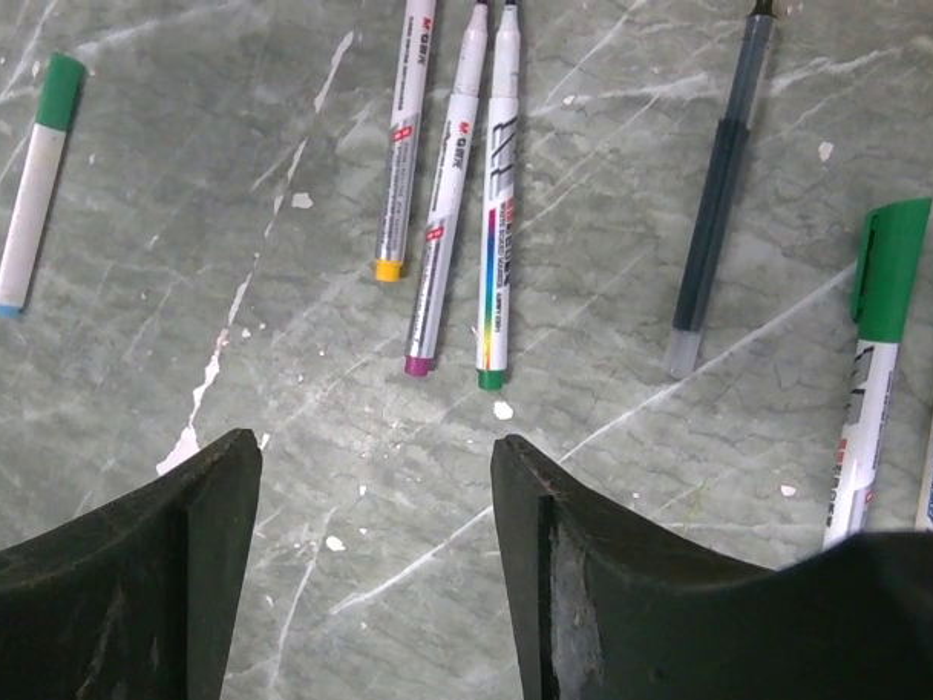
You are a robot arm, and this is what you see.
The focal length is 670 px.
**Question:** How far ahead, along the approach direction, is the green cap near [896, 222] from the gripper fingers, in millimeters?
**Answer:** 71

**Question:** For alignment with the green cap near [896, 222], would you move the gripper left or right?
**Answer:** right

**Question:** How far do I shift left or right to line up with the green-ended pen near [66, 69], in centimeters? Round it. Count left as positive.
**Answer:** 14

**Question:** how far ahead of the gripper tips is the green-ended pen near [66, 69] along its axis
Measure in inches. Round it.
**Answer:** 8

